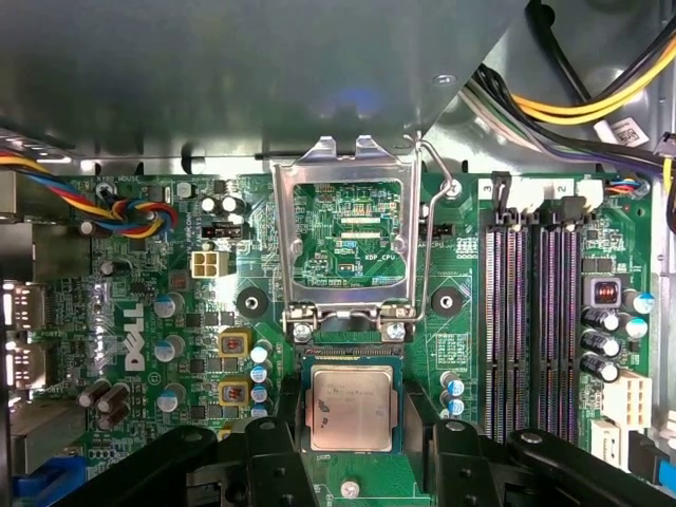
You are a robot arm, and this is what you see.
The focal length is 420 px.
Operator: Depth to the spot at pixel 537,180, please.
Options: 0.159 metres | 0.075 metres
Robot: 0.159 metres
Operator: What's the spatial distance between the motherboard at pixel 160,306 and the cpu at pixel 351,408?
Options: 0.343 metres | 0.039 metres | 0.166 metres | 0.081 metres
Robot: 0.081 metres
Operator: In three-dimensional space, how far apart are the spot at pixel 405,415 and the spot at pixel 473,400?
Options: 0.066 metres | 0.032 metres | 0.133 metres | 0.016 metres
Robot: 0.032 metres
